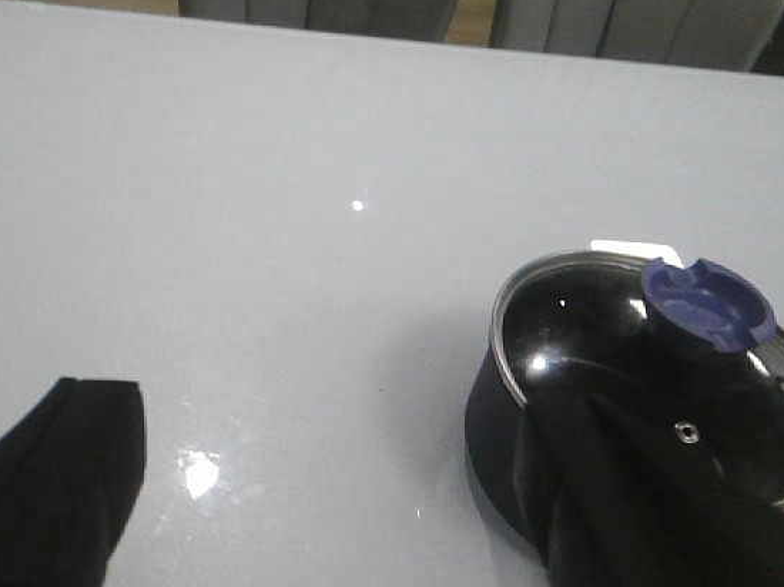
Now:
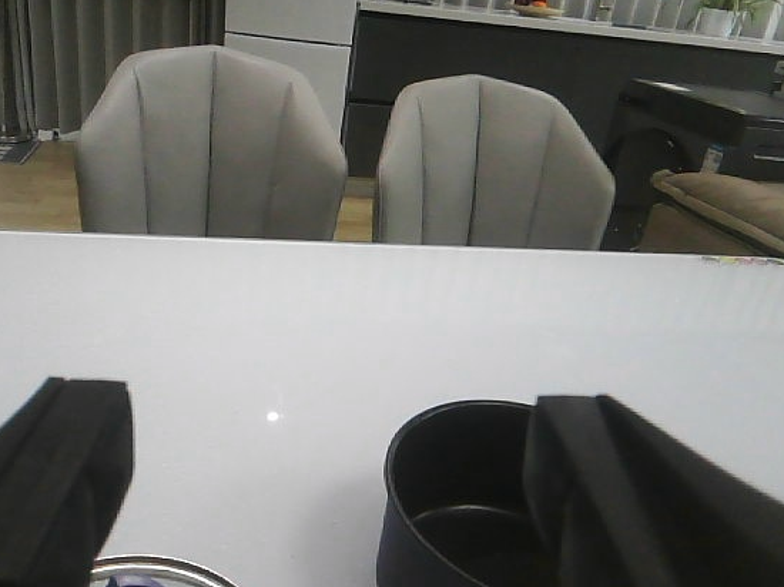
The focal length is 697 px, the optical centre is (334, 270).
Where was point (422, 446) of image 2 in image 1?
[528, 295]
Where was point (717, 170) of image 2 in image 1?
out of view
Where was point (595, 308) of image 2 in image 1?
[743, 140]
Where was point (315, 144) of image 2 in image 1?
out of view
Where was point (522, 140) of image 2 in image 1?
out of view
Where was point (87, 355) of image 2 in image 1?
[182, 157]
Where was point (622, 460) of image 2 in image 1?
on the gripper
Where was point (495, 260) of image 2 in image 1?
[633, 73]
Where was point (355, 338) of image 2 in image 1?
[462, 158]
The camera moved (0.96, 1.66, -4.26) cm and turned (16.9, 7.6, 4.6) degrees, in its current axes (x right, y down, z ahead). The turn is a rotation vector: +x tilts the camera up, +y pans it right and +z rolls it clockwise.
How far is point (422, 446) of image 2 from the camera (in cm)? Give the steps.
Same point in image 1: (528, 295)
Lens distortion: small
Corrected for the turn = (528, 295) rotated by (-16.9, -7.6, -4.6) degrees = (448, 493)
Shift in y = 493 - 446 = 47 px
Pixels from centre = 493 - 270 = 223 px
Depth = (focal length * move down - pixels from centre * move ahead) / shift = (697 * 1.66 - 223 * (-4.26)) / 47 = (1157.02 - (-949.98)) / 47 = 2107 / 47 = 44.8 cm
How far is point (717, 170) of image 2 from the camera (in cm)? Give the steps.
Same point in image 1: out of view, so can't triangulate
Depth: about 187.5 cm
